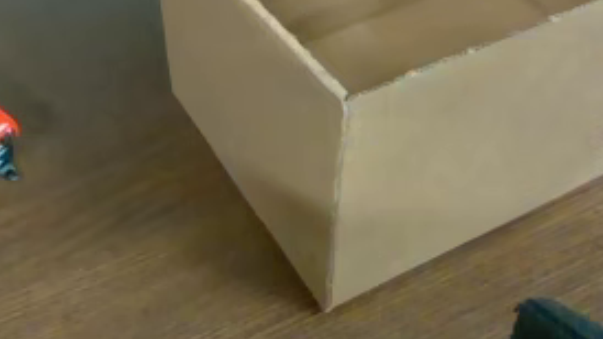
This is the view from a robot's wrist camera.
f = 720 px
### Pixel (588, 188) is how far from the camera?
30.6 centimeters

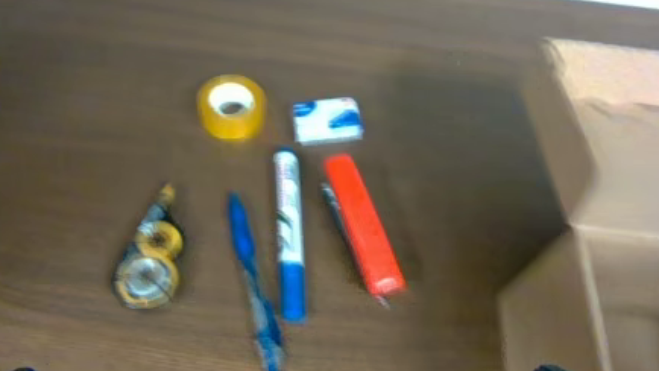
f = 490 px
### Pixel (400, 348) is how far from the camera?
32.7 centimeters

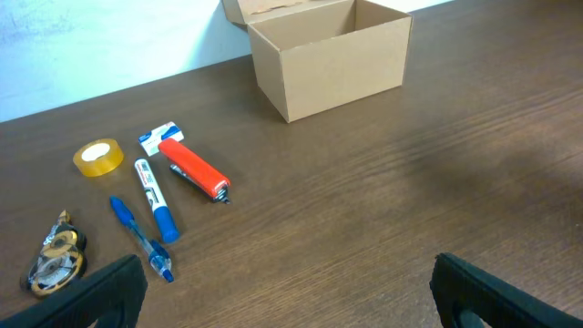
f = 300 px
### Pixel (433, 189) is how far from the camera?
29.9 centimeters

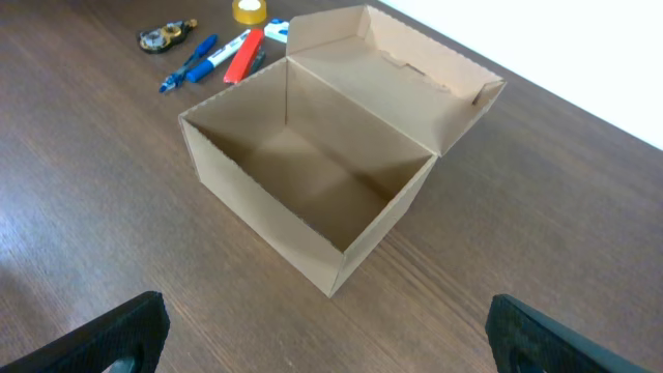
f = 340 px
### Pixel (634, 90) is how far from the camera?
47.2 centimeters

